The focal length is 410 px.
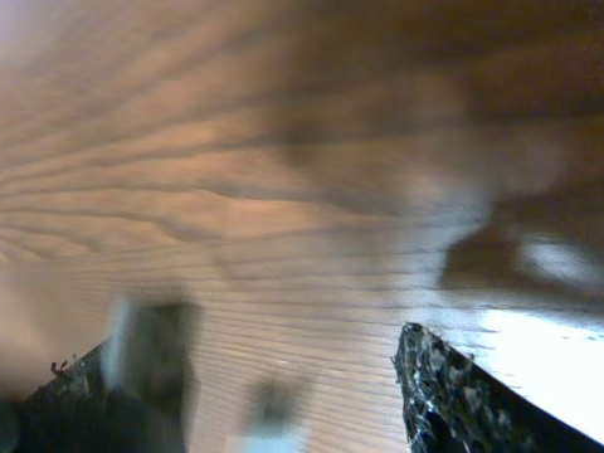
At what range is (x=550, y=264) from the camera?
9.4 cm

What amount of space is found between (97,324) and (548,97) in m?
0.268

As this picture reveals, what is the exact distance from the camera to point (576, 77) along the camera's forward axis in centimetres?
8.0

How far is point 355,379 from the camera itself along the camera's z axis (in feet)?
0.458

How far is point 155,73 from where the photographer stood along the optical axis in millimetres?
142

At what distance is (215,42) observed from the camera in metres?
0.122

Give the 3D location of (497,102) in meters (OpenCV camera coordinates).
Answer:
(0.040, -0.025, 0.088)

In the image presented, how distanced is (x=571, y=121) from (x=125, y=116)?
14.9 centimetres

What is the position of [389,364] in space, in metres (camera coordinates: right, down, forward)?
(0.026, 0.042, 0.128)

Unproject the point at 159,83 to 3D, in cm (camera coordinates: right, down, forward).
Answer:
(-5.2, -5.2, 14.3)

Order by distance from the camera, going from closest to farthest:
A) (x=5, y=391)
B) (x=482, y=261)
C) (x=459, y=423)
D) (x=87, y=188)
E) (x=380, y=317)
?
(x=459, y=423) < (x=482, y=261) < (x=380, y=317) < (x=87, y=188) < (x=5, y=391)

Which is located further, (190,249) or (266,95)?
(190,249)

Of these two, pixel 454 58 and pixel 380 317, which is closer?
pixel 454 58

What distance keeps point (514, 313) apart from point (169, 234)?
0.129 m

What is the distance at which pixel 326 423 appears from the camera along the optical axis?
15.6 centimetres

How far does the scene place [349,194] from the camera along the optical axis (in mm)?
115

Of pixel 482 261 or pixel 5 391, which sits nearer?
pixel 482 261

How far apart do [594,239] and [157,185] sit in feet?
0.467

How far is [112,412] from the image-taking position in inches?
3.07

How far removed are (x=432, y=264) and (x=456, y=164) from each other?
2.7cm

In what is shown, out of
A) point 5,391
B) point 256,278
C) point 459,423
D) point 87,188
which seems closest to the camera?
point 459,423

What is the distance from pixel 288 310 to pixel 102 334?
0.574 feet

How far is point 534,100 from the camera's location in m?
0.084
